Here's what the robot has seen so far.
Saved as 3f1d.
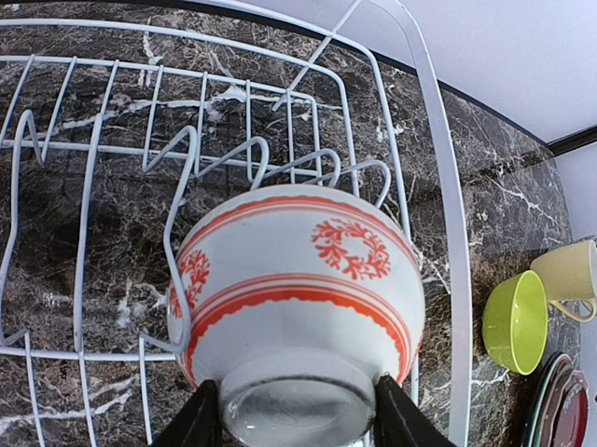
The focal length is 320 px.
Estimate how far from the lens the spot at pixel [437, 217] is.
The z-distance from the camera to the spot at pixel [437, 217] is 292 mm.
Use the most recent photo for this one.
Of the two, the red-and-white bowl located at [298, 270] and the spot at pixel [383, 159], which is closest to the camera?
Of the red-and-white bowl located at [298, 270] and the spot at pixel [383, 159], the camera is closer to the red-and-white bowl located at [298, 270].
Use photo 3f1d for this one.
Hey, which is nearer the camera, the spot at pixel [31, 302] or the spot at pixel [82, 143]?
Measured from the camera, the closer of the spot at pixel [31, 302] and the spot at pixel [82, 143] is the spot at pixel [31, 302].
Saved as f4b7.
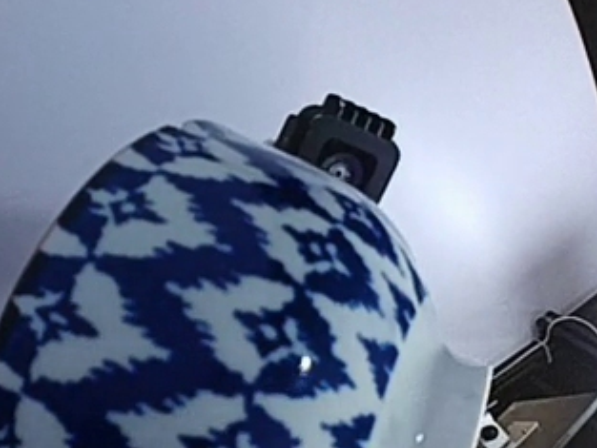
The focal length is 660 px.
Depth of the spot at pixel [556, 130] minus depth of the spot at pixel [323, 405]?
Taking the spot at pixel [323, 405] as the reference, the spot at pixel [556, 130] is farther away by 803 mm.
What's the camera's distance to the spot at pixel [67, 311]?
The depth of the spot at pixel [67, 311] is 70 mm.
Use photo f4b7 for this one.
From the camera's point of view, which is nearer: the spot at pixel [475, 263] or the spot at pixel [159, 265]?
Looking at the spot at pixel [475, 263] and the spot at pixel [159, 265], the camera sits closer to the spot at pixel [159, 265].
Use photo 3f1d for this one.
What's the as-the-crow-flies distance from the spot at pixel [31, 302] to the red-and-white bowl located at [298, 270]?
The straight-line distance between the spot at pixel [31, 302] and the red-and-white bowl located at [298, 270] is 159 mm.
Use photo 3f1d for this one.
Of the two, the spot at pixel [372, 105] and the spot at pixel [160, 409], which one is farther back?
Depth comparison of the spot at pixel [372, 105] and the spot at pixel [160, 409]: the farther is the spot at pixel [372, 105].
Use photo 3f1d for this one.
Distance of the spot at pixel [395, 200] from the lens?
From the lens, the spot at pixel [395, 200] is about 269 mm away.
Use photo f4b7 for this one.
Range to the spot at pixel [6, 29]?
The estimated depth of the spot at pixel [6, 29] from the camera is 636 mm.
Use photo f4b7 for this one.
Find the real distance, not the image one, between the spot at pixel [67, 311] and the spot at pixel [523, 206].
The segment joining the spot at pixel [67, 311] and the spot at pixel [523, 206] has a length of 887 mm.
